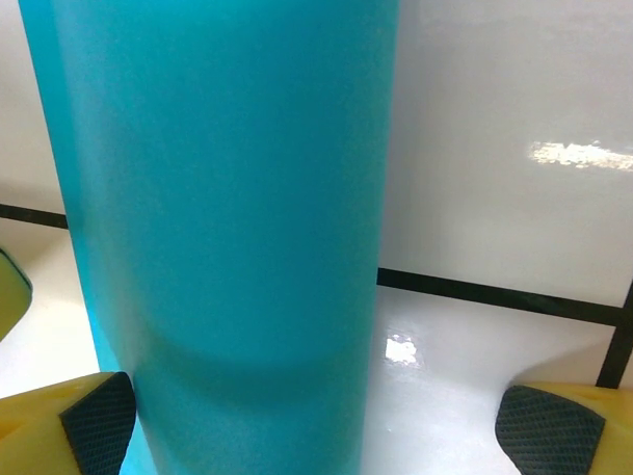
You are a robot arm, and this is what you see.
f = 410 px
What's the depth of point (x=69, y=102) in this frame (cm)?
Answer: Maybe 8.8cm.
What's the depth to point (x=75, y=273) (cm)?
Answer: Approximately 10.6cm.
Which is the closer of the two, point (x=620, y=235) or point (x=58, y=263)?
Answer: point (x=620, y=235)
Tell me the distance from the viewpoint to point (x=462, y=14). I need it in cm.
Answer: Point (x=462, y=14) sits about 6.4cm away.
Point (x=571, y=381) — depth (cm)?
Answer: I'd say 7.9cm.
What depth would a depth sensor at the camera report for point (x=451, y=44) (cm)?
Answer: Around 6.6cm.
